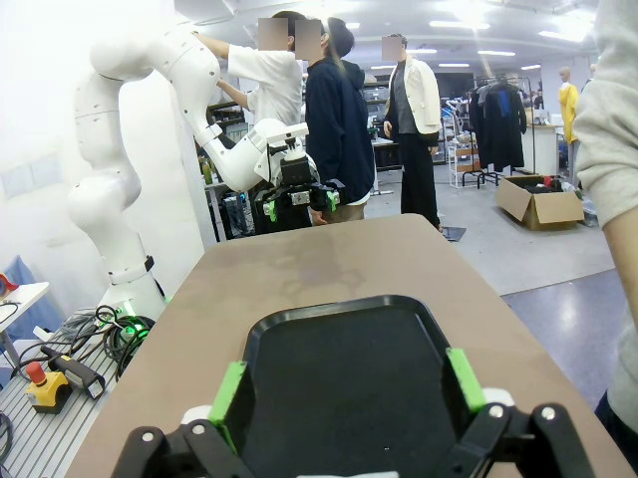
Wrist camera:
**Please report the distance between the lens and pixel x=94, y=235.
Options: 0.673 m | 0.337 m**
0.673 m

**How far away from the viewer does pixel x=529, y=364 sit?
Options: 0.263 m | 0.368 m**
0.368 m

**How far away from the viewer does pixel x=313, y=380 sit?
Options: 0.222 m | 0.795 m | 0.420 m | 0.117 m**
0.420 m

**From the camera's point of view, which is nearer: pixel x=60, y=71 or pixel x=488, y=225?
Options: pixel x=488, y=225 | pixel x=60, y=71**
pixel x=60, y=71

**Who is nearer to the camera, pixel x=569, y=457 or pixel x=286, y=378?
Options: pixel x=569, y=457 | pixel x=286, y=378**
pixel x=569, y=457

